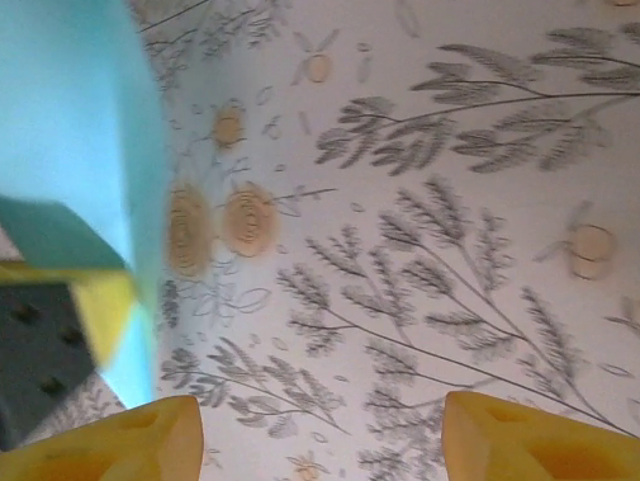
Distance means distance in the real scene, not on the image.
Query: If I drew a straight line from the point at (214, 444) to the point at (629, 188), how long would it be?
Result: 19.3 centimetres
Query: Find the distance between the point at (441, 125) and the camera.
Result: 14.1 centimetres
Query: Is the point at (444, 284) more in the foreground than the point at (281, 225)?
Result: yes
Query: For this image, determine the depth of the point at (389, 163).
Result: 15.3 centimetres
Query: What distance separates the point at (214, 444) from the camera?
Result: 22.5 centimetres
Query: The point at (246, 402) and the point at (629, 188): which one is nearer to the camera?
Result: the point at (629, 188)
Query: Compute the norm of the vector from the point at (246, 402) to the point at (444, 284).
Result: 10.6 centimetres
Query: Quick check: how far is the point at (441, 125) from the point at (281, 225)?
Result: 7.0 centimetres
